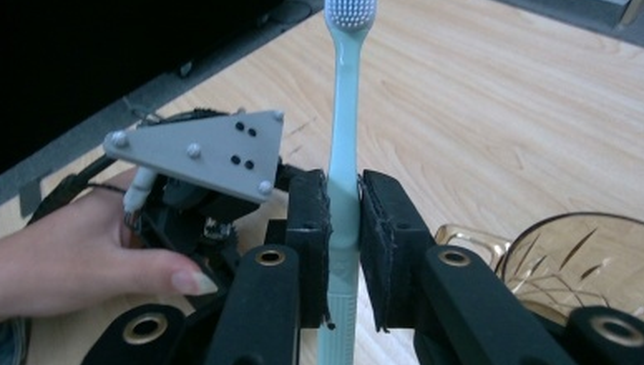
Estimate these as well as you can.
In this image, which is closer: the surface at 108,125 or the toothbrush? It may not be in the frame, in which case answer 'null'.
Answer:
The toothbrush is closer to the camera.
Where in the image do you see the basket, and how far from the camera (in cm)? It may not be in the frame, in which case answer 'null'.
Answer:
null
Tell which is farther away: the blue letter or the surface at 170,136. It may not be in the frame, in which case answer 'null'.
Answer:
null
